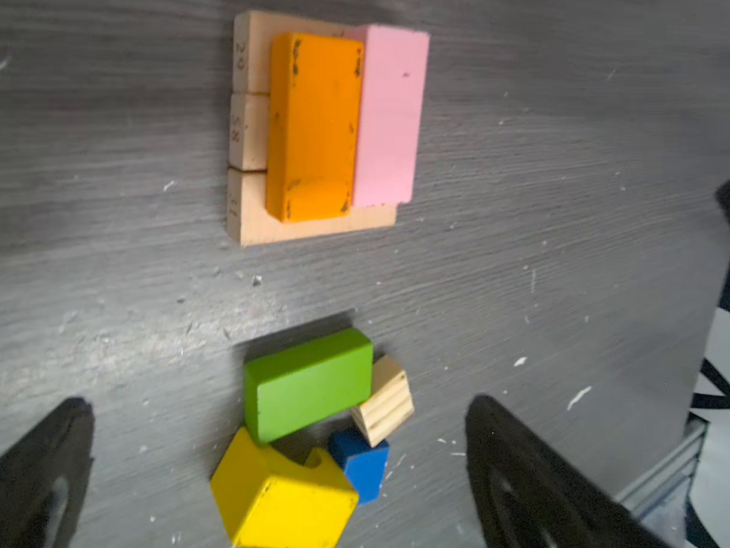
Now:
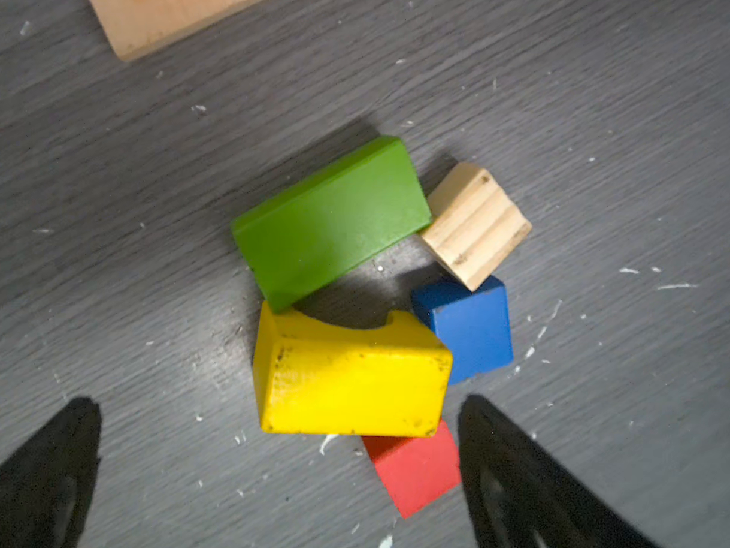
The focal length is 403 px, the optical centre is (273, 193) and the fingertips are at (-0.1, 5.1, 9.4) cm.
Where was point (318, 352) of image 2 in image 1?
[289, 487]
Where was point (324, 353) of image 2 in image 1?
[292, 488]
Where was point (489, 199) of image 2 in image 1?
[400, 390]
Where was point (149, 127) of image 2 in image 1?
[219, 282]
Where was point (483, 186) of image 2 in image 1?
[400, 381]
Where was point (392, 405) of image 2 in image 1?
[315, 529]
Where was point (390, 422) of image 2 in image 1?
[310, 542]
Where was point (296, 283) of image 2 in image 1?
[280, 428]
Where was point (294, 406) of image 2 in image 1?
[260, 525]
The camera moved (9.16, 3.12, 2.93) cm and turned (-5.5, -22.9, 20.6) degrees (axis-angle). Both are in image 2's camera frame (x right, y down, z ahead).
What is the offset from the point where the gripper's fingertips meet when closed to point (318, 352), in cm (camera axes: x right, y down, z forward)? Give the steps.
Same point in image 1: (289, 487)
Lens distortion: small
With the camera's turn undone = (289, 487) rotated by (5.5, 22.9, -20.6) degrees = (563, 415)
Shift in x = 563 − 318 = 245 px
Pixels from centre = 563 − 273 = 290 px
Depth = (focal length × move right − pixels from centre × move ahead) / shift = (403 × 9.16 − 290 × 2.93) / 245 = (3691.48 − 849.7) / 245 = 2841.78 / 245 = 11.6 cm
Right of the camera ≈ 1.3 cm
Down from the camera ≈ 4.3 cm
Offset = (right, down, depth) − fingertips = (1.3, 4.3, 11.6) − (-0.1, 5.1, 9.4) = (1.4, -0.8, 2.2) cm
Would the fingertips close on that exact spot? no
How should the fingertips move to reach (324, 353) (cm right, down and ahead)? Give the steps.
Same point in image 1: (292, 488)
Lens distortion: small
With the camera's turn undone = (292, 488) rotated by (5.5, 22.9, -20.6) degrees = (567, 416)
Shift in x = 567 − 324 = 243 px
Pixels from centre = 567 − 273 = 294 px
Depth = (focal length × move right − pixels from centre × move ahead) / shift = (403 × 9.16 − 294 × 2.93) / 243 = (3691.48 − 861.42) / 243 = 2830.06 / 243 = 11.6 cm
Right of the camera ≈ 1.5 cm
Down from the camera ≈ 4.3 cm
Offset = (right, down, depth) − fingertips = (1.5, 4.3, 11.6) − (-0.1, 5.1, 9.4) = (1.6, -0.8, 2.2) cm
Would the fingertips close on that exact spot? no
